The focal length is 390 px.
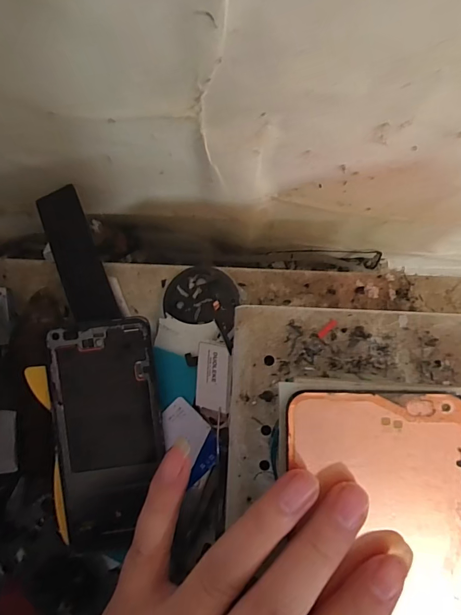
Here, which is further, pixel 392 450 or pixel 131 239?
pixel 131 239

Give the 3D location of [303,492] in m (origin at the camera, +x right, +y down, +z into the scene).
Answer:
(0.028, 0.072, 0.151)

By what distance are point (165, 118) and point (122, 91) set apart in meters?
0.03

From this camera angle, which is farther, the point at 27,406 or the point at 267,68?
the point at 27,406

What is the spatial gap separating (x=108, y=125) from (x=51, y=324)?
15.0cm

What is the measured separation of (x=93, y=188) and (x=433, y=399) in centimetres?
29.5

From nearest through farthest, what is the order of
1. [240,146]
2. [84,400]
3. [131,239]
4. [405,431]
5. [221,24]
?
[221,24] < [405,431] < [240,146] < [84,400] < [131,239]

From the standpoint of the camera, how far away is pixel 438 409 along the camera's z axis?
6.20 inches

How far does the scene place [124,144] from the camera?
9.31 inches

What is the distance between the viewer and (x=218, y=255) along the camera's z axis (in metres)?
0.44

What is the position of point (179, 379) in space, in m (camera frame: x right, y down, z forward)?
(-0.038, 0.053, 0.284)

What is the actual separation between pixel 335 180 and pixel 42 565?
354 millimetres

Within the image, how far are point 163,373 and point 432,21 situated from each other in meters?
0.24

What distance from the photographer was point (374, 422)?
0.16 meters

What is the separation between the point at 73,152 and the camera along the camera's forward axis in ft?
0.83

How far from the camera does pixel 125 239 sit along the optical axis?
414 millimetres

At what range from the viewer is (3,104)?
7.92 inches

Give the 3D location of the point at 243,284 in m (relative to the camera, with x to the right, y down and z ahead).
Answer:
(0.010, -0.018, 0.297)

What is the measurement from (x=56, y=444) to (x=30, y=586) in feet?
0.39

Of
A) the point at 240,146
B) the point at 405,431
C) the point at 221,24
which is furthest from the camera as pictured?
the point at 240,146

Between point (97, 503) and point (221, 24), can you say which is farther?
point (97, 503)

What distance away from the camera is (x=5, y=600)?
1.006 ft

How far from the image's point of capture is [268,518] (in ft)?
0.49
